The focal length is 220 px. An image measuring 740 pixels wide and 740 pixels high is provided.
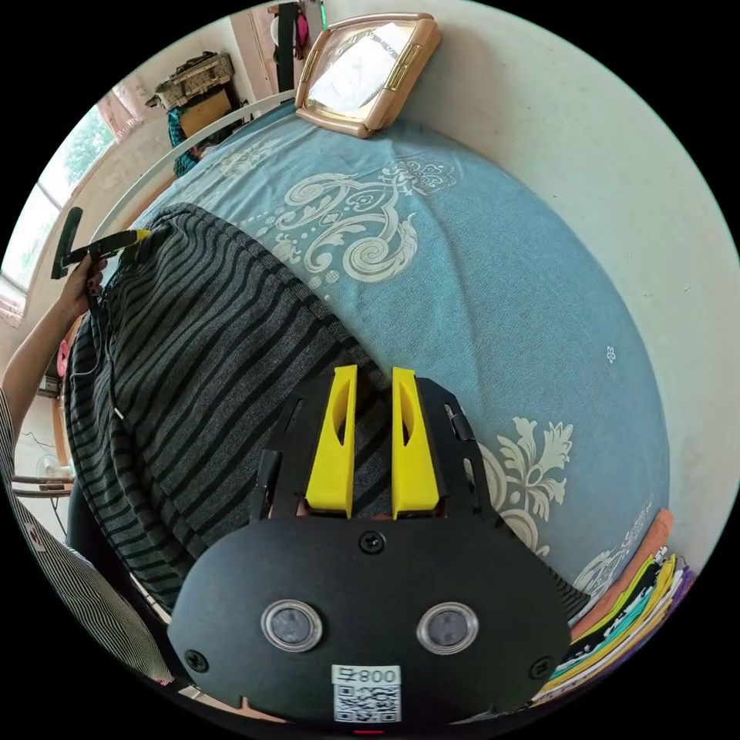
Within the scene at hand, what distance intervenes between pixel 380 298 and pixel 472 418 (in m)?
0.136

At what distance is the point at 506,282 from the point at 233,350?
28.5 cm

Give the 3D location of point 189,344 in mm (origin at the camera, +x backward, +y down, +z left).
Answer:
(-174, -33, 181)

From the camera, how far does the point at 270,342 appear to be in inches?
7.13

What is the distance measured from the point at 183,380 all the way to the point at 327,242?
8.30 inches

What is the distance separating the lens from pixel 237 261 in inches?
7.66

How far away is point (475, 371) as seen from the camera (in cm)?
18.0

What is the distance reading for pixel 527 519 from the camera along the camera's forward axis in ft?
0.509

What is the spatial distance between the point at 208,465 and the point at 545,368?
1.123 feet

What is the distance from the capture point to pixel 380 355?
0.604ft

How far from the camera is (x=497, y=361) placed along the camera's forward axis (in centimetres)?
18.1

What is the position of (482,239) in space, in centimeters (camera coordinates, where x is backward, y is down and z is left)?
(-20.4, -16.3, -13.3)

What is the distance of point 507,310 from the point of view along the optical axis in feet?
0.620

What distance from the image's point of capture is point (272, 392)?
0.570 feet

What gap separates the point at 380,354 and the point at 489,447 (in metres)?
0.127

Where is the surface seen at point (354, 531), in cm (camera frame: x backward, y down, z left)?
(-4.7, 3.9, 0.3)

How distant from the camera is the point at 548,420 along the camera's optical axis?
170mm

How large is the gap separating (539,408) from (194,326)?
1.196 feet
